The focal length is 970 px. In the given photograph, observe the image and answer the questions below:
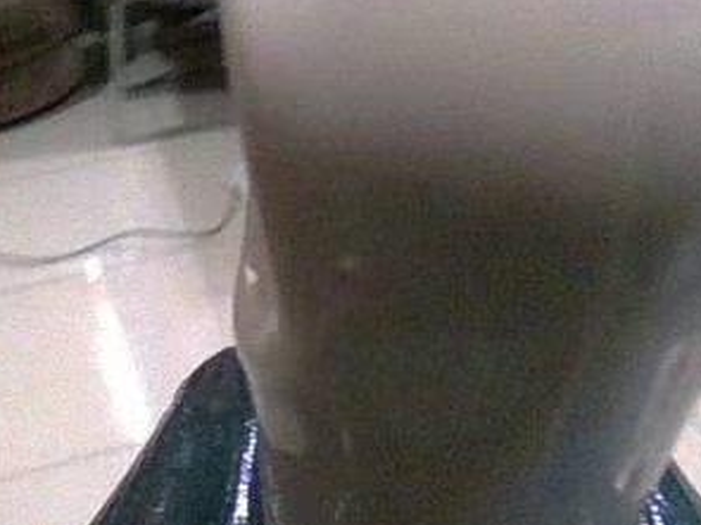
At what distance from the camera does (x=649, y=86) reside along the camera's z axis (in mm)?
50

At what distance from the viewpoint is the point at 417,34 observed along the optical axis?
49 mm

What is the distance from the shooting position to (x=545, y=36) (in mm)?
48

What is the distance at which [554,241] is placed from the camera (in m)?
0.05

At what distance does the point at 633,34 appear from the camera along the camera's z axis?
0.161ft

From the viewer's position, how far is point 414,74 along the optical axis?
0.05 meters

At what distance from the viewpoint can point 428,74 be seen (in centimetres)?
4.9

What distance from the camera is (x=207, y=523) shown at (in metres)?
0.06
